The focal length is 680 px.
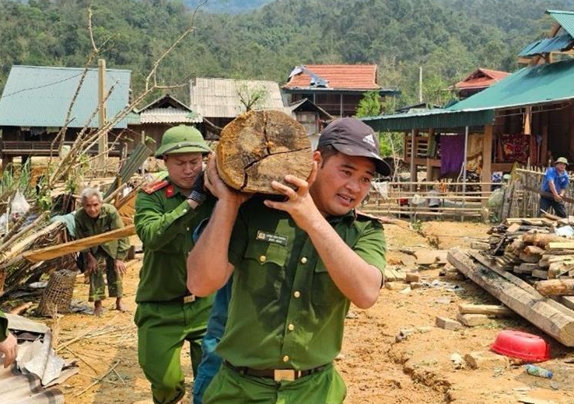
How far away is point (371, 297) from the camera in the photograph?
228cm

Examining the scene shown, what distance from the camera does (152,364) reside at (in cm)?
424

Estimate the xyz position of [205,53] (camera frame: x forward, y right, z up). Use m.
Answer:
(73.67, -8.74, 16.05)

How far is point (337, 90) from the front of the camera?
46025 mm

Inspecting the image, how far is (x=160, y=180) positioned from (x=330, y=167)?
7.45ft

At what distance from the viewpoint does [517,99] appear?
1898 cm

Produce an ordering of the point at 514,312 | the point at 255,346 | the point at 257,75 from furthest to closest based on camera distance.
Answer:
the point at 257,75 → the point at 514,312 → the point at 255,346

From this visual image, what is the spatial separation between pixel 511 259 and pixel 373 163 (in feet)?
23.1

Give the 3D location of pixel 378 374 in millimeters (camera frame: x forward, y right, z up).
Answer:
(6489, 876, -1650)

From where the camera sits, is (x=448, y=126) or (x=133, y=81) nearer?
(x=448, y=126)

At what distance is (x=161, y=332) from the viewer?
4251mm

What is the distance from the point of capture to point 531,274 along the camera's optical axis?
8463 millimetres

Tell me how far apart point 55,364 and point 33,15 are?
63.3 m

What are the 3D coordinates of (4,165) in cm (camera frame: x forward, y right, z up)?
(2792, -1141, 146)

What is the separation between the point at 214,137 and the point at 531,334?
29551 mm

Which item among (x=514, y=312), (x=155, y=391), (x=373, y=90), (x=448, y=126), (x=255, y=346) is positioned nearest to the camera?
(x=255, y=346)

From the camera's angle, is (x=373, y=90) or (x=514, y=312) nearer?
(x=514, y=312)

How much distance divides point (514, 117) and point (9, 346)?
19.3 meters

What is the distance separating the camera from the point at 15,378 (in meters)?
5.11

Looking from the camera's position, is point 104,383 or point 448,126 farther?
point 448,126

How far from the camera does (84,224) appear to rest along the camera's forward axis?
8109 mm

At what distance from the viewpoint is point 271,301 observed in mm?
2402

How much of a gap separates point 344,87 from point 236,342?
45.4 metres
